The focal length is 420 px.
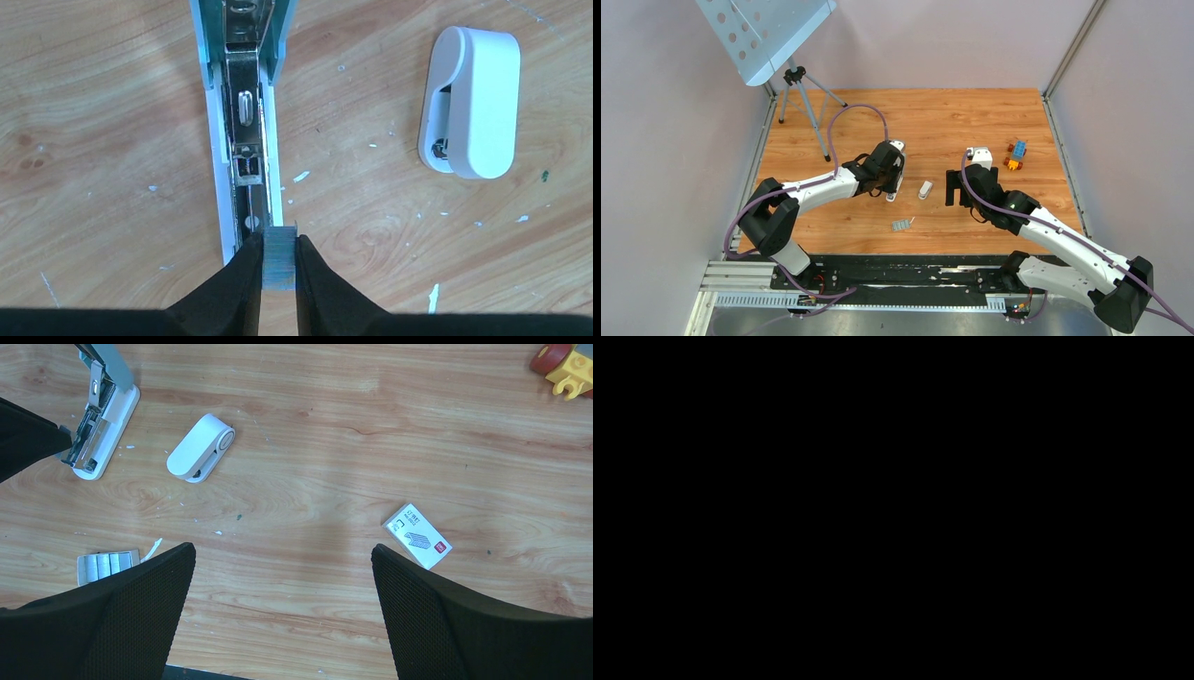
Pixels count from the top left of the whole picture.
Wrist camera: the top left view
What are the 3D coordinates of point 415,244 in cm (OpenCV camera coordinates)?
(6.3, 4.1, 21.9)

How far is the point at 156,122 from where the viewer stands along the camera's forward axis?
18.6 cm

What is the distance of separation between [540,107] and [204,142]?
0.170m

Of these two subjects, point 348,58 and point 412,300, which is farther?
point 412,300

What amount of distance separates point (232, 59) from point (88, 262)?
12.3 centimetres

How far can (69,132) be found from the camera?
7.08 inches

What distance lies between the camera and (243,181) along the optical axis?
0.170 meters

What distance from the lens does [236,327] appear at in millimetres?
66

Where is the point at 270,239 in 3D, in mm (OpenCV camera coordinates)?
(-9, 24, 137)

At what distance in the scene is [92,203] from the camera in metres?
0.187

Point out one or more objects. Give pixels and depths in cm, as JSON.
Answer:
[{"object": "stapler", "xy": [247, 118], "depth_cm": 15.4}]

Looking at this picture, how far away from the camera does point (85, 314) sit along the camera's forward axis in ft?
0.108

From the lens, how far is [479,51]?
6.85 inches

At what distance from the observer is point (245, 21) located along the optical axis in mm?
122

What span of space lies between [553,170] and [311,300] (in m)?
0.197

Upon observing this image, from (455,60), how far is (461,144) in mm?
37

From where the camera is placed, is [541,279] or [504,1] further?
[541,279]

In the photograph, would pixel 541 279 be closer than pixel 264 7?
No
